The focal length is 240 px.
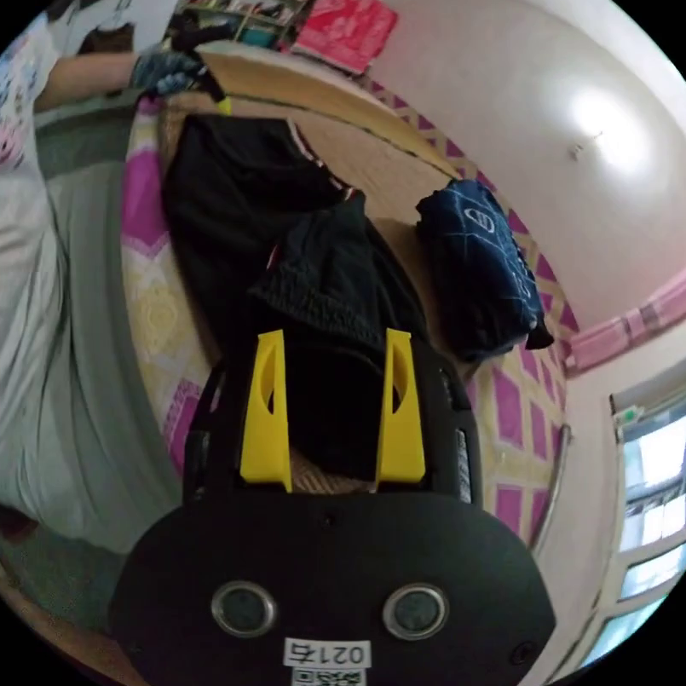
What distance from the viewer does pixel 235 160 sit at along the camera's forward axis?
31.2 cm

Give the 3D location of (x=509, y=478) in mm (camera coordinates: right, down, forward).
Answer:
(392, 323, 439)

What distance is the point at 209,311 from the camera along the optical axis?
0.235 m

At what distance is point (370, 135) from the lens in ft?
2.630

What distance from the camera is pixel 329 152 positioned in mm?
531

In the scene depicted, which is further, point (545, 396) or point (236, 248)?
point (545, 396)

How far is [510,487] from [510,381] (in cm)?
29.3

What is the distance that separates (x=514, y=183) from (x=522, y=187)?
78 millimetres

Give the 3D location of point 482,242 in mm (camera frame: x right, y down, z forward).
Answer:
(276, -194, 402)

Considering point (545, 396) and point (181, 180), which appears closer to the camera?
point (181, 180)

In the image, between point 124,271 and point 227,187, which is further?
point 227,187

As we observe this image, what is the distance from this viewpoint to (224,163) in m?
0.306

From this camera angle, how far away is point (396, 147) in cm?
91.0

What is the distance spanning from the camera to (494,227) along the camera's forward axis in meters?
0.446

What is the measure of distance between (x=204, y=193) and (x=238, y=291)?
0.176 m

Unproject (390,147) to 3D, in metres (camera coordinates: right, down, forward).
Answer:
(0.222, -0.884, 0.863)

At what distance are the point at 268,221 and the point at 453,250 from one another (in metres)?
0.333

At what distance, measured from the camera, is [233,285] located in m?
0.255

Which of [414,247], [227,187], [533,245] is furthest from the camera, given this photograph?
[533,245]

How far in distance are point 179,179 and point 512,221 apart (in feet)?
6.812

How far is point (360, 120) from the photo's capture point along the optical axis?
2.814ft

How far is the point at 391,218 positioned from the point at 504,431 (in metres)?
0.586

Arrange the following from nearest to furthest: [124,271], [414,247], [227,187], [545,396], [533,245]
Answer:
[124,271], [227,187], [414,247], [545,396], [533,245]
